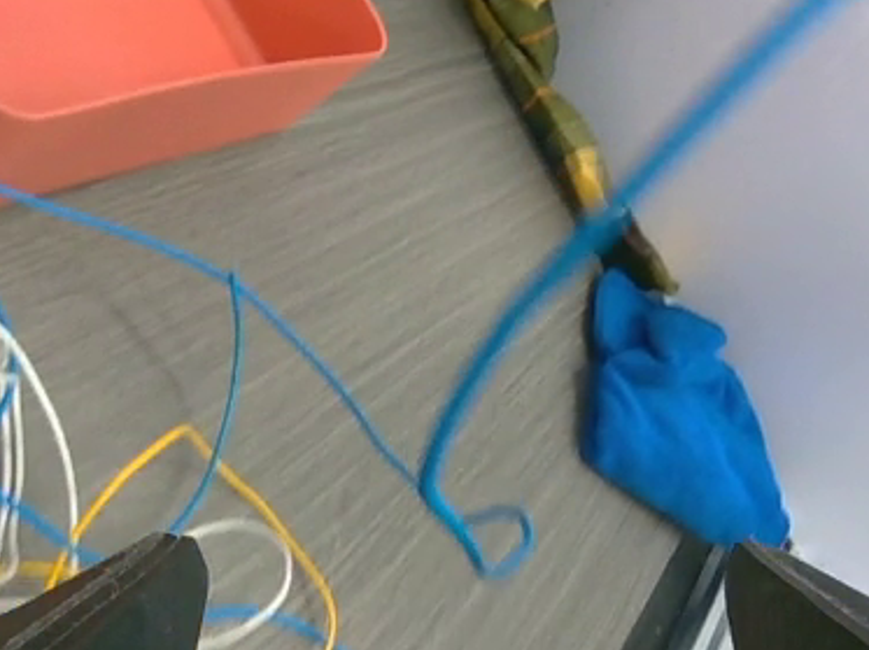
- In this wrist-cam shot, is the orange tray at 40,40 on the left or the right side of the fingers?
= left
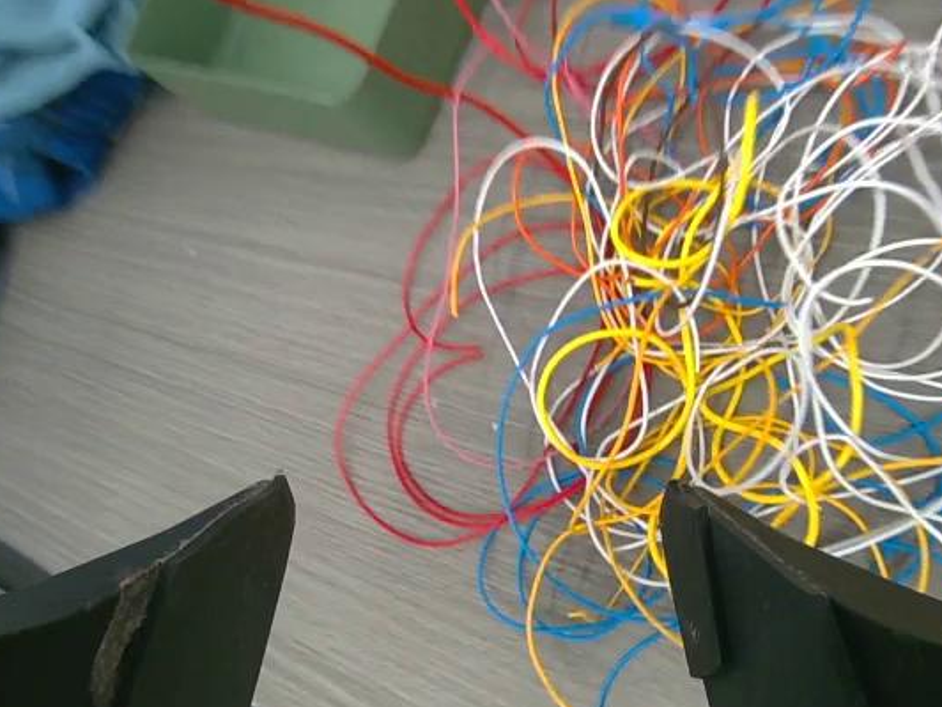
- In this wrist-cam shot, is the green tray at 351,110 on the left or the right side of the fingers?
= left
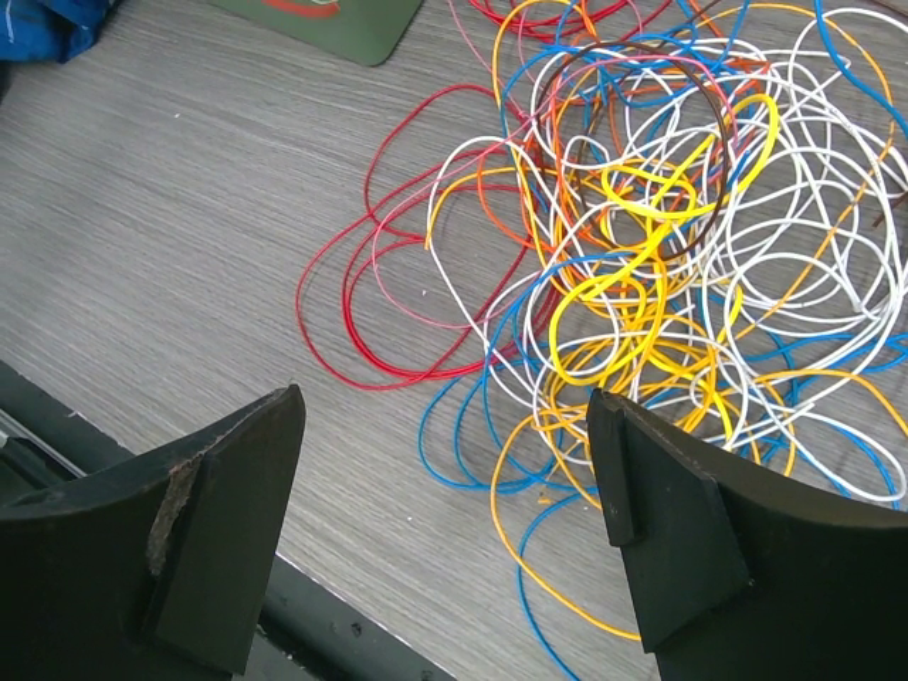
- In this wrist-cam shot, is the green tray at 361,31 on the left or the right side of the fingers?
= left
